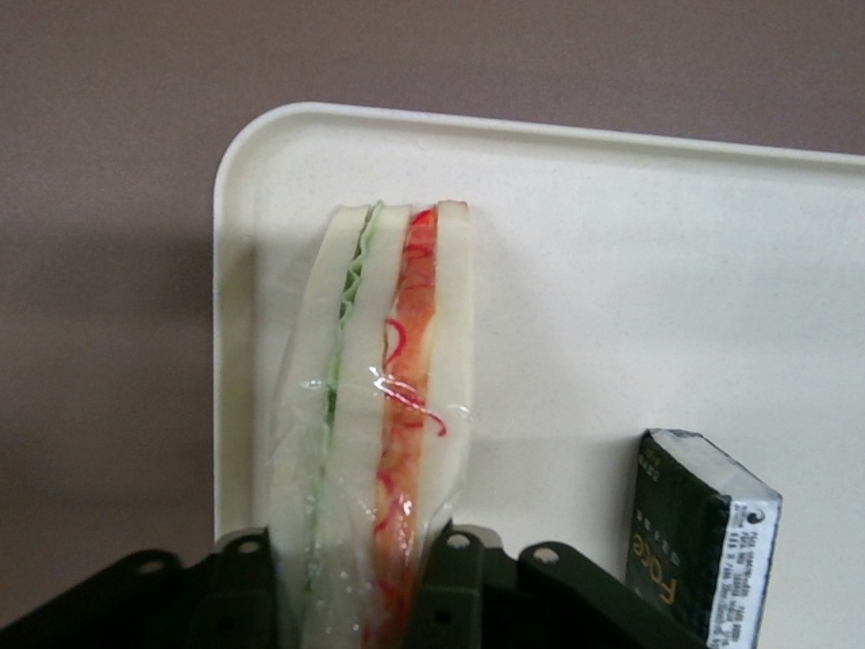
Query: Which is closer to your fingertips, the sandwich or the black box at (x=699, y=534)?
Result: the sandwich
Query: How far must I translate sideways so my jaws align with the tray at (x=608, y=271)? Report lengths in inches.
Result: right: 3.1 in
Query: Still short of the tray after the jaws advance 1 in straight ahead?
Result: yes
Query: Vertical misalignment, gripper frame, to the tray: how much and which way? Report lengths in inches.
Result: up: 2.7 in
